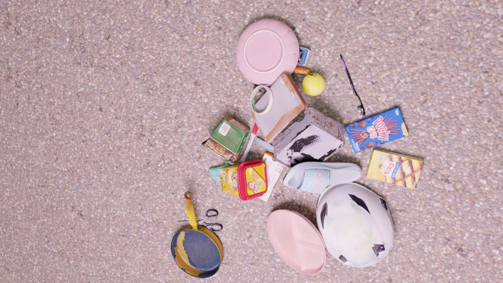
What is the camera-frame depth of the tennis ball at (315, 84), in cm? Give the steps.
Edges: (301, 84), (325, 84)
Physical size parallel to the image plane ~ 6.8 cm
Size in pixels = 325 - 301 = 24 px
Focal length ~ 360 px
Depth = focal length * physical size / size in pixels = 360 * 6.8 / 24 = 102.0 cm
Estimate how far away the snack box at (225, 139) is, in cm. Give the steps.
Edges: (239, 121), (217, 154)
Physical size parallel to the image plane ~ 12.2 cm
Size in pixels = sqrt((239 - 217)**2 + (154 - 121)**2) = 40 px
Depth = focal length * physical size / size in pixels = 360 * 12.2 / 40 = 109.8 cm
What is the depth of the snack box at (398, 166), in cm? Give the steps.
Edges: (369, 162), (420, 174)
Physical size parallel to the image plane ~ 15.2 cm
Size in pixels = sqrt((420 - 369)**2 + (174 - 162)**2) = 52 px
Depth = focal length * physical size / size in pixels = 360 * 15.2 / 52 = 105.2 cm
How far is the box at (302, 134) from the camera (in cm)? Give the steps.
Edges: (254, 89), (327, 159)
Physical size parallel to the image plane ~ 29.0 cm
Size in pixels = sqrt((327 - 254)**2 + (159 - 89)**2) = 101 px
Depth = focal length * physical size / size in pixels = 360 * 29.0 / 101 = 103.4 cm
